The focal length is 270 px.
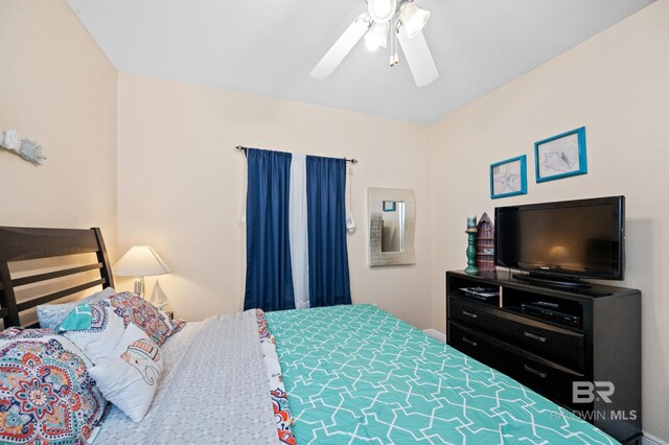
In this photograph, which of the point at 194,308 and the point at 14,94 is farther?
the point at 194,308

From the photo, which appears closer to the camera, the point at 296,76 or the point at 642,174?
the point at 642,174

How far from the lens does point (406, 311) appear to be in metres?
3.23

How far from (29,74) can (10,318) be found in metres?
1.17

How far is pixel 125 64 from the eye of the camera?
7.23ft

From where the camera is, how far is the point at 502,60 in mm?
2154

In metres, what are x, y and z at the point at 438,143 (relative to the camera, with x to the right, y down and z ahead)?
(1.27, -0.96, 3.34)

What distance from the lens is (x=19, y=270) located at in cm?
129

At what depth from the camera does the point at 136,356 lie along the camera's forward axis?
1.08m

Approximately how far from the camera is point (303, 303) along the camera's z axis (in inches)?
108

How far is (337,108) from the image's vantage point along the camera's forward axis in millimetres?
2965

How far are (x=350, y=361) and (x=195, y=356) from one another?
782mm

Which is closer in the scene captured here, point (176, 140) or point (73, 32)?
point (73, 32)

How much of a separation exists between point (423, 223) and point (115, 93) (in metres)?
3.29

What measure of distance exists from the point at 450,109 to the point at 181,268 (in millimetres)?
3167

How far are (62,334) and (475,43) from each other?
2.80m

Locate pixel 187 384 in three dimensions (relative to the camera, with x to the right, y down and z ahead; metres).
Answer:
(-0.60, 0.67, 1.13)

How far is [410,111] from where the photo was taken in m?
3.05

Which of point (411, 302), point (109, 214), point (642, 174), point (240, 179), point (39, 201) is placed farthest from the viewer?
point (411, 302)

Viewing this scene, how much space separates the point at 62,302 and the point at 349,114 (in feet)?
9.23

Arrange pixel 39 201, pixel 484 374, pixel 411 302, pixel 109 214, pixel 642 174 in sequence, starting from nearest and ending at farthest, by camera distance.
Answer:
pixel 484 374, pixel 39 201, pixel 642 174, pixel 109 214, pixel 411 302

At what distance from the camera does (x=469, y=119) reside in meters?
2.91

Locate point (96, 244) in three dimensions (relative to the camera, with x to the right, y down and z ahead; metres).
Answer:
(-1.58, 0.15, 1.83)
